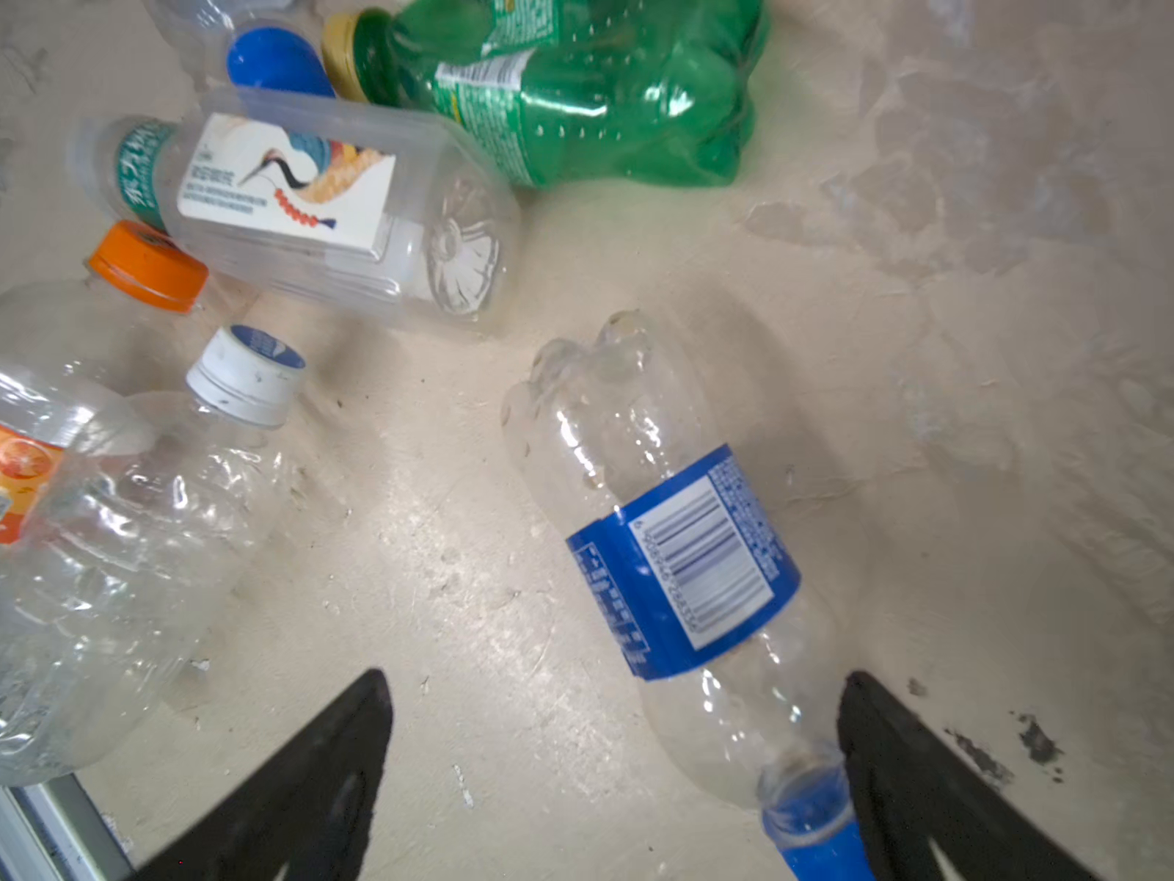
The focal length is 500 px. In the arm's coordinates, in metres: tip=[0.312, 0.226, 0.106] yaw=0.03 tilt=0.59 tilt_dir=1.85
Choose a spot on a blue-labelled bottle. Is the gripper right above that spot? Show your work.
Blue-labelled bottle: pixel (626, 463)
Spot straight below the gripper: (633, 654)
Gap right in the image ≈ -0.001 m
Gap up in the image ≈ 0.047 m
Image right, in the arm's axes = (cos(yaw), sin(yaw)) = (cos(0.03), sin(0.03)) = (1.000, 0.030)
Image up, in the arm's axes = (-sin(yaw), cos(yaw)) = (-0.030, 1.000)
Move = gap right × image right + gap up × image up = -0.001 × (1.000, 0.030) + 0.047 × (-0.030, 1.000) = (-0.002, 0.047) m
New position = tip + move = (0.312, 0.226) + (-0.002, 0.047) = (0.310, 0.273) m
Length of the move = √((-0.002)² + 0.047²) = 0.047 m
Lined up (within 0.02 m)? 0.047 ≥ 0.02, so no
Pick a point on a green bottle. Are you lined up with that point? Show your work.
Green bottle: pixel (582, 86)
Spot straight below the gripper: (633, 654)
Gap right in the image ≈ -0.014 m
Gap up in the image ≈ 0.153 m
Image right, in the arm's axes = (cos(yaw), sin(yaw)) = (cos(0.03), sin(0.03)) = (1.000, 0.030)
Image up, in the arm's axes = (-sin(yaw), cos(yaw)) = (-0.030, 1.000)
Move = gap right × image right + gap up × image up = -0.014 × (1.000, 0.030) + 0.153 × (-0.030, 1.000) = (-0.019, 0.153) m
New position = tip + move = (0.312, 0.226) + (-0.019, 0.153) = (0.293, 0.379) m
Length of the move = √((-0.019)² + 0.153²) = 0.154 m
Lined up (within 0.02 m)? 0.154 ≥ 0.02, so no
